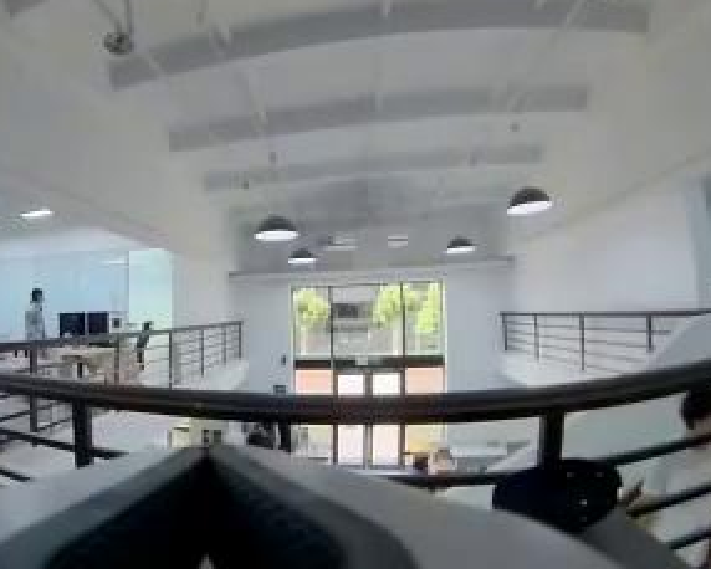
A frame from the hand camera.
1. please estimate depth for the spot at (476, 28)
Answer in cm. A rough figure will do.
302
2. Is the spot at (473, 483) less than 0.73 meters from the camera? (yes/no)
no
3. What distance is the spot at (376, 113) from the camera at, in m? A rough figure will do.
4.34
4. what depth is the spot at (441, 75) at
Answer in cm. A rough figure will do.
394
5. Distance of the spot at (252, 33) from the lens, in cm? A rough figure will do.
288
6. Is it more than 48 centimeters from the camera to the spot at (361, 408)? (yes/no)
yes
